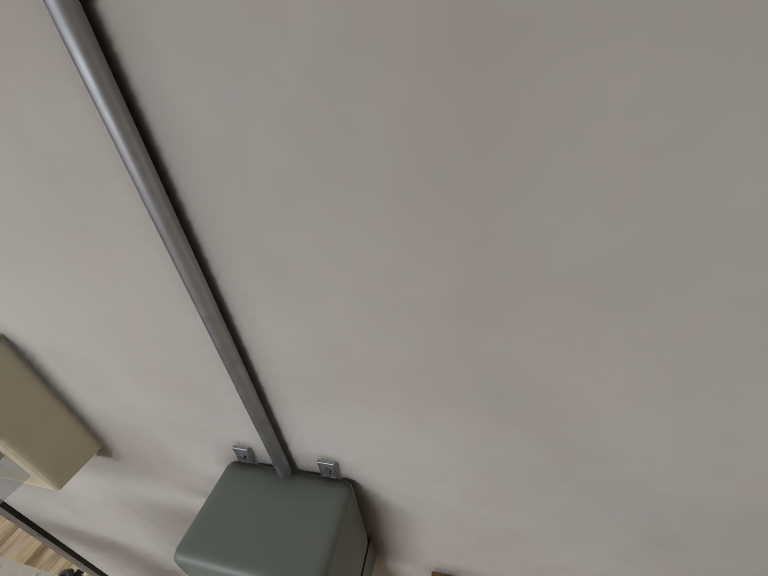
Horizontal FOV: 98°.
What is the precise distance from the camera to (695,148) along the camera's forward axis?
16.5 centimetres

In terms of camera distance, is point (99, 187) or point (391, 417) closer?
point (99, 187)

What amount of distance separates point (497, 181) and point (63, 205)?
0.342m

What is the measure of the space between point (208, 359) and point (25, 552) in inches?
89.05

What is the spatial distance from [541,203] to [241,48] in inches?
7.47

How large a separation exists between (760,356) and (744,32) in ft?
0.631

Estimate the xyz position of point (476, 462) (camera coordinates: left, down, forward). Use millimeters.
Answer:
(-95, 180, 345)

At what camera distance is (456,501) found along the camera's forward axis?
1.298ft

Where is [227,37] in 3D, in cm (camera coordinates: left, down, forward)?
(8.6, -13.7, 18.3)

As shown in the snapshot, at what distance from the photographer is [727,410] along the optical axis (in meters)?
0.243

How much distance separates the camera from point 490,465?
1.124ft

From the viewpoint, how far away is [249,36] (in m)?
0.181

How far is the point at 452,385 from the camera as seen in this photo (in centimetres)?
29.1

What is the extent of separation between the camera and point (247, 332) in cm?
31.3

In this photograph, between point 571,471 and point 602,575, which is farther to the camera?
point 602,575

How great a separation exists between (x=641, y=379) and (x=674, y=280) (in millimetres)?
85

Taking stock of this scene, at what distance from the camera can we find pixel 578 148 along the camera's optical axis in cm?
17.5

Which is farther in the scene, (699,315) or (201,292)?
(201,292)

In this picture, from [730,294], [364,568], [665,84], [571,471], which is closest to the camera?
[665,84]

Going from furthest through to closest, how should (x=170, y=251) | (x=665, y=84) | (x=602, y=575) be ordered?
(x=602, y=575)
(x=170, y=251)
(x=665, y=84)

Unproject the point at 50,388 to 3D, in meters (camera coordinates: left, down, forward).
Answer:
(0.470, 0.142, 0.471)

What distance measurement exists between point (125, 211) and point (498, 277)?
0.291 metres

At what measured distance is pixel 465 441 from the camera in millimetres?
330
